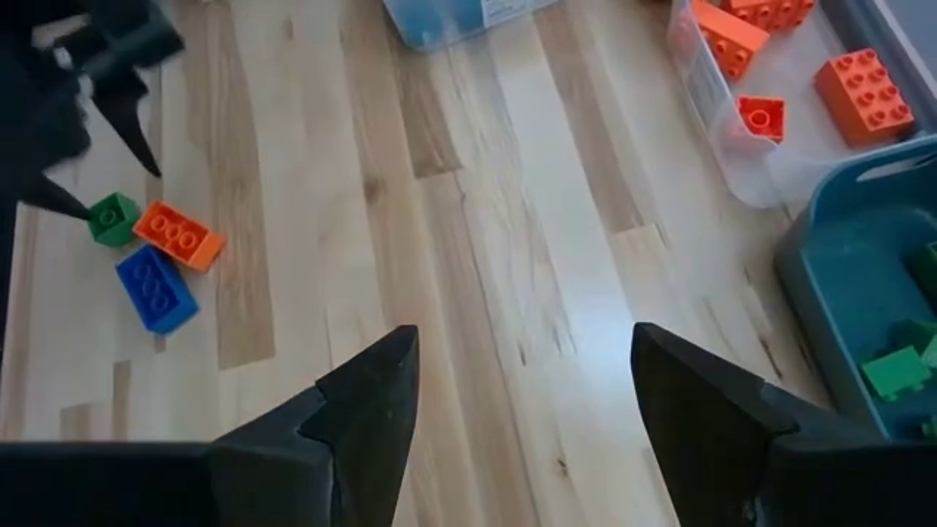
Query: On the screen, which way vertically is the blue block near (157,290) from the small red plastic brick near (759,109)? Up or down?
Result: down
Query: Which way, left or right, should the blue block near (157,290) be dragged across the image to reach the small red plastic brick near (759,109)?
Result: right
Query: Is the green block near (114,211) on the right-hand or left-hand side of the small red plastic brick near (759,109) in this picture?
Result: left
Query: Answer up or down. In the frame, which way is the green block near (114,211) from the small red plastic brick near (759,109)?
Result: down
